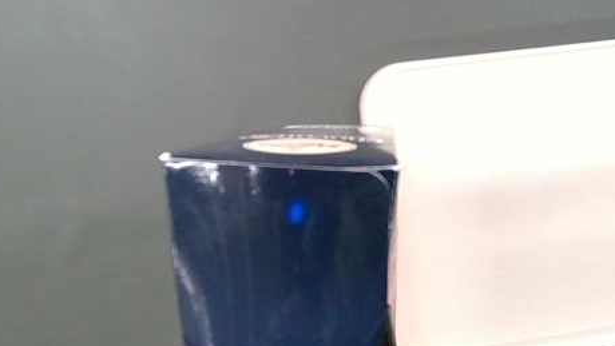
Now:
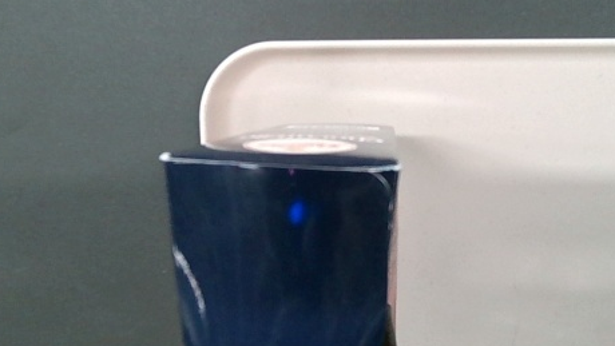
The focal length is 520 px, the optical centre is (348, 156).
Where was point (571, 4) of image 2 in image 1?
[565, 26]
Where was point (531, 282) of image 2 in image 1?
[564, 185]
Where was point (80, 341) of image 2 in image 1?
hidden
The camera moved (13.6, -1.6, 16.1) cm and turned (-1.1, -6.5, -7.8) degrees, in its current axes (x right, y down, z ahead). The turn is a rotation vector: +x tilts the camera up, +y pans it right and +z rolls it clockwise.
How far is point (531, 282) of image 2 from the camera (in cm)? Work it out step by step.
Match in image 1: (564, 185)
Lens distortion: small
Without the rotation = (564, 185) rotated by (1.1, 6.5, 7.8) degrees = (631, 211)
Disparity in x = 631 - 531 = 100 px
Pixels from centre = 631 - 348 = 283 px
Depth = (focal length · move right - pixels from centre · move ahead) / disparity = (520 · 13.6 - 283 · 16.1) / 100 = (7072 - 4556.3) / 100 = 2515.7 / 100 = 25.2 cm
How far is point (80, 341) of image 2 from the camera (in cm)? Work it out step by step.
Match in image 1: hidden, so can't triangulate
Depth by eye ≈ 26.6 cm
